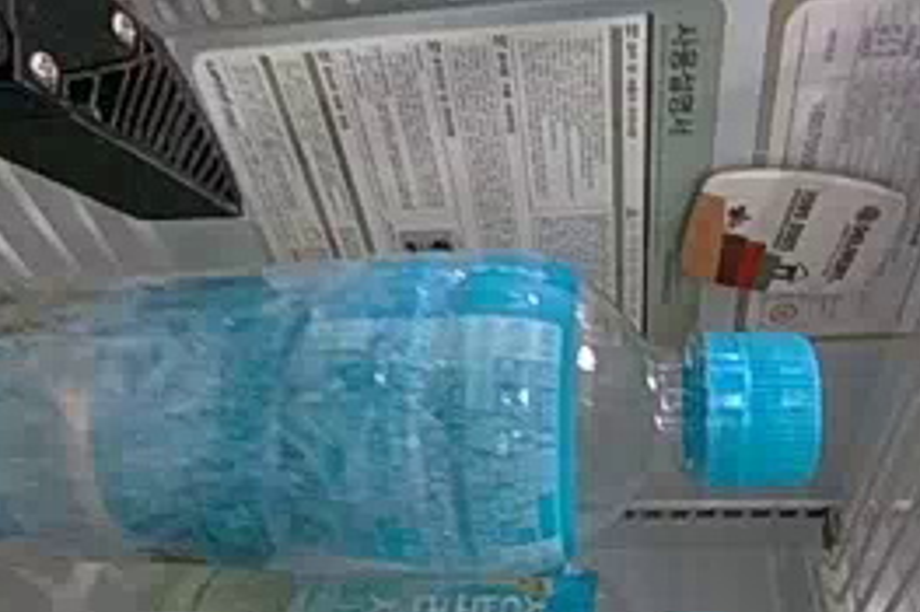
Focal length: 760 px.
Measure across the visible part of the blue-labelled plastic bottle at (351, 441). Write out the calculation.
Physical span ≈ 5.5 cm
Edges: (351, 264), (351, 561)
Span in pixels = 561 - 264 = 297 px
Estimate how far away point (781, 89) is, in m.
0.224
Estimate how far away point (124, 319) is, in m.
0.141
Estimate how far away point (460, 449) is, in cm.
12.6
